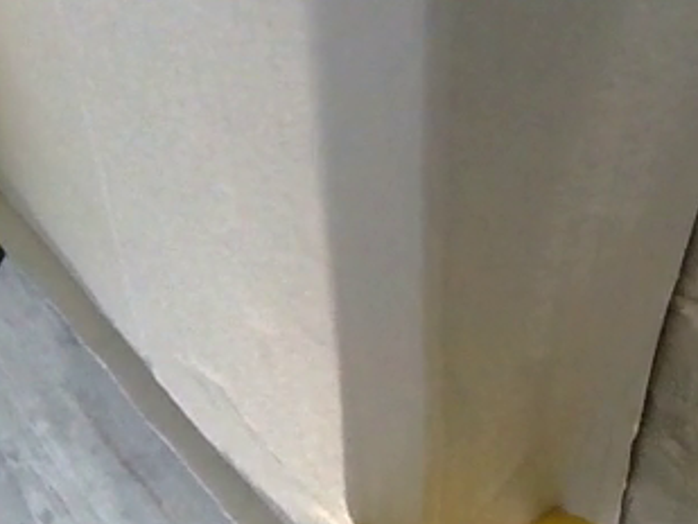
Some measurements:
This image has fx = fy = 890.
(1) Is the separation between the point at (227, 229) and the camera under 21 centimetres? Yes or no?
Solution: Yes.
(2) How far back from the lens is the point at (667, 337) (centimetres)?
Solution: About 8.4 centimetres.
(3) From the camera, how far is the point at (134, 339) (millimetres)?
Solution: About 151 millimetres.
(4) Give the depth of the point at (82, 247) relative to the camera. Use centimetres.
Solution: About 15.0 centimetres.
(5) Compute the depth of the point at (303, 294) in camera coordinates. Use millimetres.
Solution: About 85 millimetres.
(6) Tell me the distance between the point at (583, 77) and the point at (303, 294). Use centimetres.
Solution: About 3.7 centimetres.
